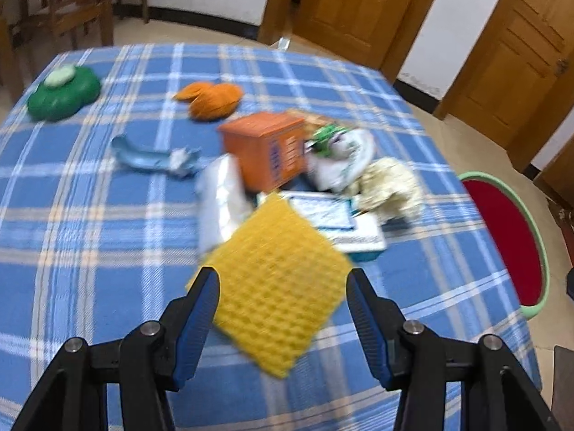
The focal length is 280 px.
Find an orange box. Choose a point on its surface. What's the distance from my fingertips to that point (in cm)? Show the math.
Where the fingertips would meet: pixel (285, 274), depth ≈ 13.1 cm
Orange box: pixel (267, 143), depth ≈ 17.8 cm
Forward = object depth − fingertip depth = 17.8 − 13.1 = 4.7 cm
Right of the fingertips ≈ -1.2 cm
Down from the fingertips ≈ -7.2 cm
Straight-line distance = √(forward² + right² + down²) = √(4.7² + (-1.2)² + (-7.2)²) = 8.7 cm
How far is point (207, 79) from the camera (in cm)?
30.8
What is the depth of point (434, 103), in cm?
165.9
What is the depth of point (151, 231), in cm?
17.8
